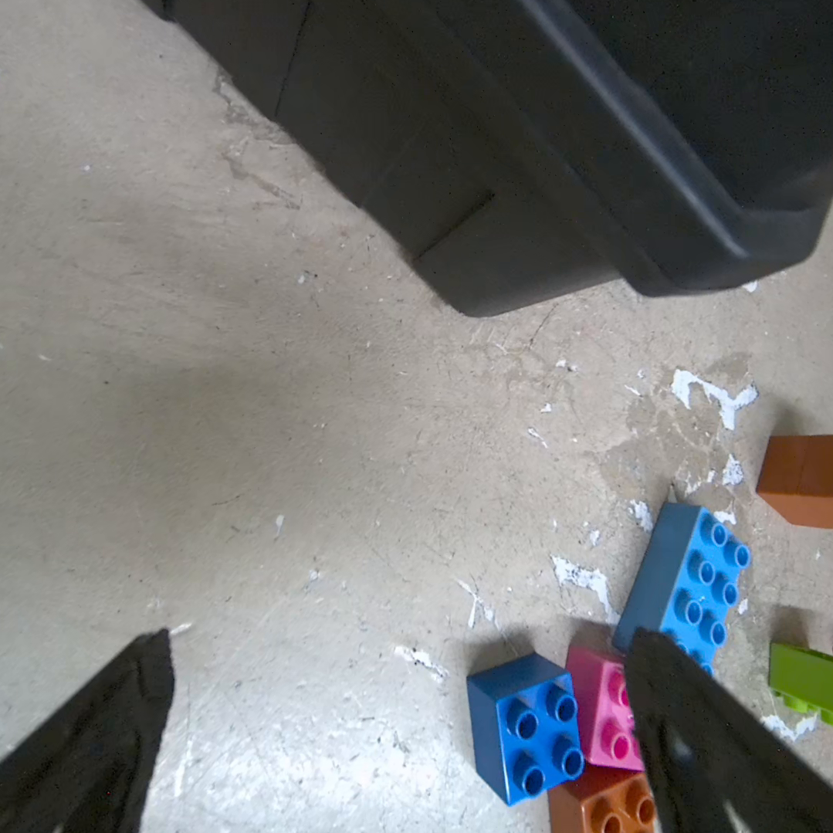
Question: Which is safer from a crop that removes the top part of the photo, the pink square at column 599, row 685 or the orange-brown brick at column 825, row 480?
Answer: The pink square

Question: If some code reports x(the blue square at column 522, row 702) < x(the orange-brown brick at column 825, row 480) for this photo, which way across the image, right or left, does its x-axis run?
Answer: Right

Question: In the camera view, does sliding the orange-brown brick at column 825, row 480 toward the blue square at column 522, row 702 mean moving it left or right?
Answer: Left

